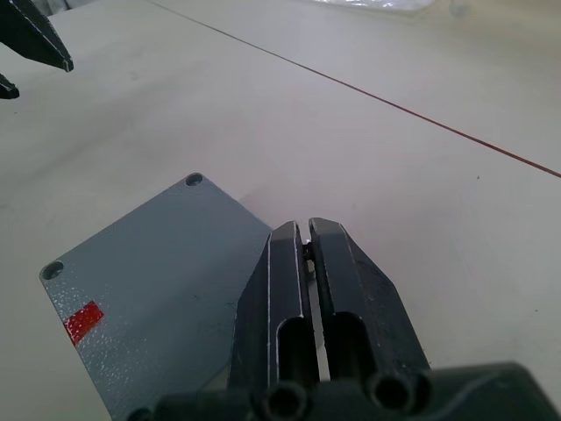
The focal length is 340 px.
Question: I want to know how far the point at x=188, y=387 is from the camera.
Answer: around 8.7cm

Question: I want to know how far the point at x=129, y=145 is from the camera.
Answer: around 23.6cm

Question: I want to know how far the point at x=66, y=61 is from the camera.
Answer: around 15.5cm

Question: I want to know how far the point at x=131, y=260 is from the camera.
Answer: around 11.5cm

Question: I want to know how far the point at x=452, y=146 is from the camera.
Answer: around 22.3cm

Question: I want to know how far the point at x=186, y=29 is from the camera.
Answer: around 38.0cm

